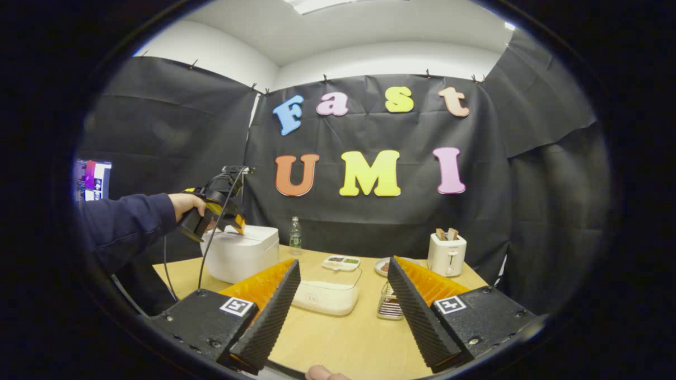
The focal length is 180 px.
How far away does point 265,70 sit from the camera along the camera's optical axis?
5.857ft

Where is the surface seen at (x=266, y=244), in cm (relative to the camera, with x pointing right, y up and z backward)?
(-25.1, -21.4, -56.6)

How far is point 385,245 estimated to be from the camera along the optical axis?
976mm

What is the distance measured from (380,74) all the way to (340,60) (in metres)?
0.88

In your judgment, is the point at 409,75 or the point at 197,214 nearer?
the point at 197,214

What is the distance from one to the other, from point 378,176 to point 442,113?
679 millimetres

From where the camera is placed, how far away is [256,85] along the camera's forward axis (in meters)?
1.32

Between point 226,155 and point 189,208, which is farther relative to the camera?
point 226,155

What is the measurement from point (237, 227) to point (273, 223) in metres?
0.82

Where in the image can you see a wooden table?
(345,338)

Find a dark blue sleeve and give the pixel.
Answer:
(125,221)

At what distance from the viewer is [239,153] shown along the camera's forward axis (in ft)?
4.19

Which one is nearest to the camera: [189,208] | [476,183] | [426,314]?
[426,314]

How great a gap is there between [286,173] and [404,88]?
1.14 meters

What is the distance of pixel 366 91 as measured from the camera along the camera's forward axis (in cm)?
115.6

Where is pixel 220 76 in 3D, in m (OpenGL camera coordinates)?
(-0.957, 1.033, -0.918)

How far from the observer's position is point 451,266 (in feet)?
1.68

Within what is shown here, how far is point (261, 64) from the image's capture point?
168.3cm

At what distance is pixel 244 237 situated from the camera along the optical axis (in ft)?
1.77
